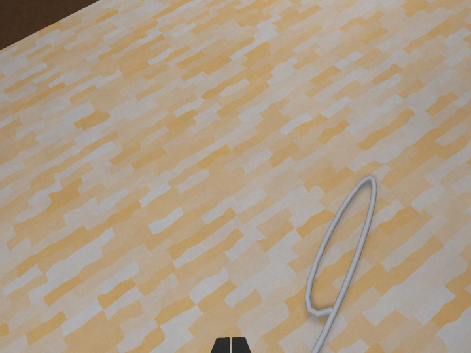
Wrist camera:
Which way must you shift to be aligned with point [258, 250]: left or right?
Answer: Right, I think.
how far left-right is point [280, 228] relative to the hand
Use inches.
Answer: 2.2 in to the right, roughly.
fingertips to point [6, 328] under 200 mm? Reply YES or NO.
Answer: NO
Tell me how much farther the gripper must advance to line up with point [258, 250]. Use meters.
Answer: About 0.270 m along the axis.
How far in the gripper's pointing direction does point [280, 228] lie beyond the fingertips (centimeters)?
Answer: Something like 28.0 cm.
